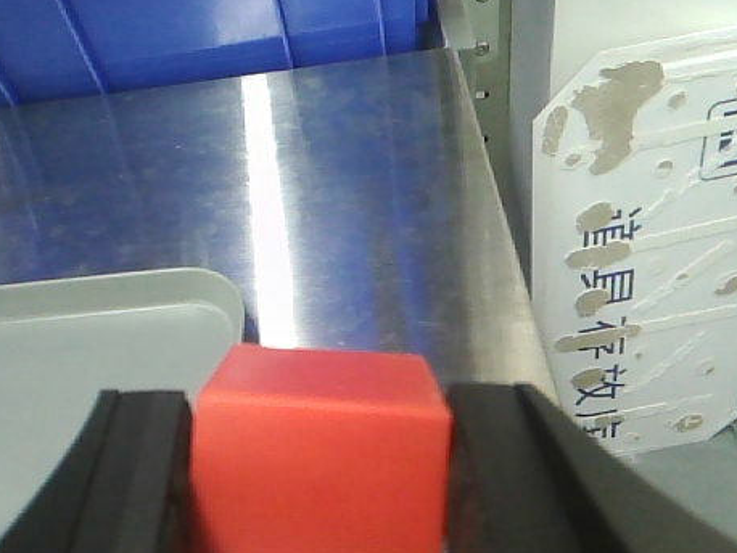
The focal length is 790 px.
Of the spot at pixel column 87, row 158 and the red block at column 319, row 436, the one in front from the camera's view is the red block at column 319, row 436.
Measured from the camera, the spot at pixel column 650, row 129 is 84.5 cm away.
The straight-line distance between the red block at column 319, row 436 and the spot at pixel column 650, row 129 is 81.8 cm.
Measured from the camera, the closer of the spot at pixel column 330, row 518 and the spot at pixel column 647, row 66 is the spot at pixel column 330, row 518.
